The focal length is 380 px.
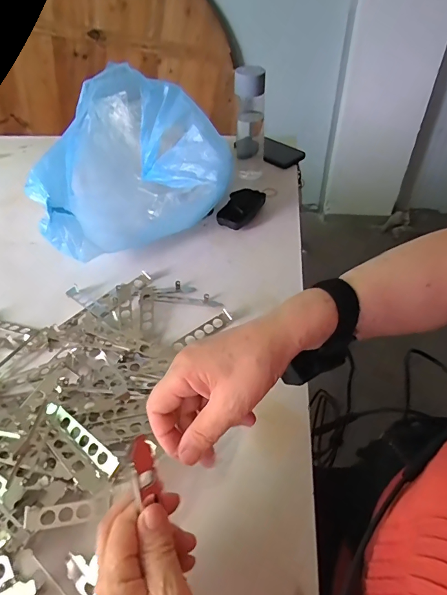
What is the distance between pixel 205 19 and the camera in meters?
1.252

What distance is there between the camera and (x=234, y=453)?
40.2cm

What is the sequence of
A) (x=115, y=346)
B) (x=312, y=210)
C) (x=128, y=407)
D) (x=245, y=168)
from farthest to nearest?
(x=312, y=210), (x=245, y=168), (x=115, y=346), (x=128, y=407)

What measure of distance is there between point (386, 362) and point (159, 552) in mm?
391

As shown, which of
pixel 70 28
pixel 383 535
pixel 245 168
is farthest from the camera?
pixel 70 28

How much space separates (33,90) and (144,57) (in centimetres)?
42.4

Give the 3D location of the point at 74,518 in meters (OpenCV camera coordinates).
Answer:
(-0.138, 0.206, 0.352)

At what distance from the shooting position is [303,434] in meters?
0.403

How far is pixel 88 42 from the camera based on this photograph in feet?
4.275

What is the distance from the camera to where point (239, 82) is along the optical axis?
0.672 m

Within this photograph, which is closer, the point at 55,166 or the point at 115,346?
the point at 115,346

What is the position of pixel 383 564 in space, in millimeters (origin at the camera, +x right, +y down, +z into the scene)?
(115, 192, 272)

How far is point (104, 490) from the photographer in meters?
0.358

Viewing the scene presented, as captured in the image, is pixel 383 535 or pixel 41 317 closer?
pixel 383 535

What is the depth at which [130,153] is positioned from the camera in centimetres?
68.5

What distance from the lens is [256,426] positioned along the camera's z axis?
1.350 ft

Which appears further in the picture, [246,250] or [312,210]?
[312,210]

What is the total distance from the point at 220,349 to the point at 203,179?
0.354m

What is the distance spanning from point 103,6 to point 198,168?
112.7 cm

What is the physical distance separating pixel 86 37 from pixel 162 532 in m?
1.528

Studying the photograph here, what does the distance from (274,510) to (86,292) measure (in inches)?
15.58

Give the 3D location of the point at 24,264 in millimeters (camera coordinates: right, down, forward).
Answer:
(-332, -55, 634)

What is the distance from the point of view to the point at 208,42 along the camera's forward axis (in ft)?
4.249
